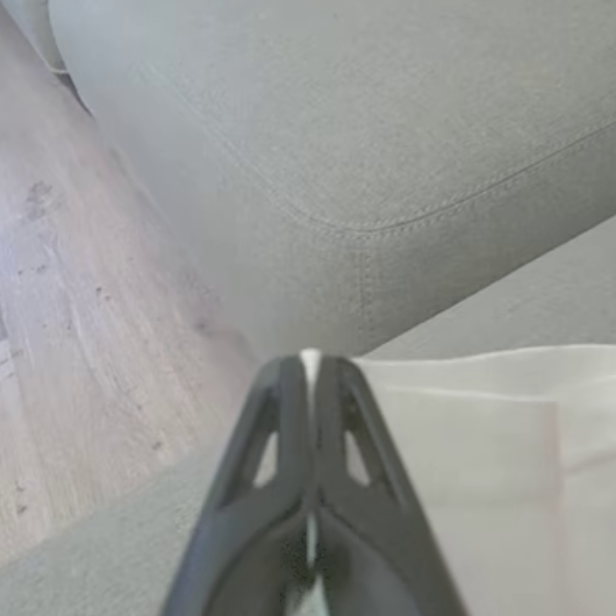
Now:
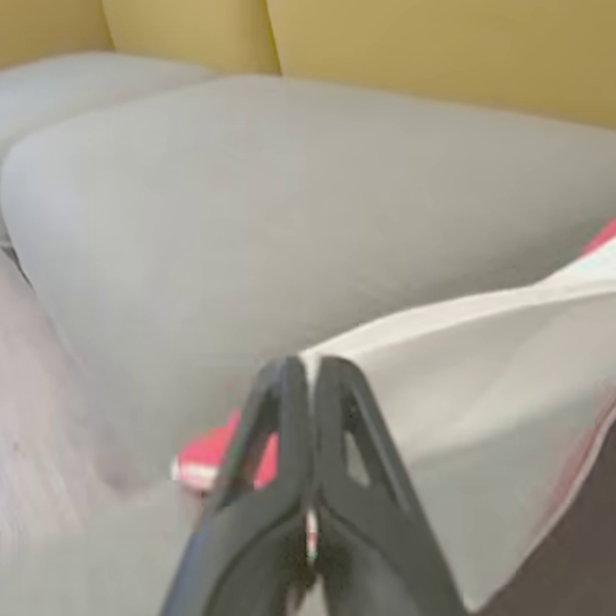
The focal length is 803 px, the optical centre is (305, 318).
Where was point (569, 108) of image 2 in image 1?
out of view
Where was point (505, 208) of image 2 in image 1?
out of view
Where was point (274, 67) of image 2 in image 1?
out of view
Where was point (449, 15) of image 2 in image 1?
out of view
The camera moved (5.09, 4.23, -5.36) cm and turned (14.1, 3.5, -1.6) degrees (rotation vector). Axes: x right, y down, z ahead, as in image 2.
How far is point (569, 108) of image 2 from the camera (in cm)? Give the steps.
Match in image 1: out of view, so can't triangulate
Depth ≈ 94.0 cm
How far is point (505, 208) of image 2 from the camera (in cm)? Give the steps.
Match in image 1: out of view, so can't triangulate
Depth ≈ 67.4 cm
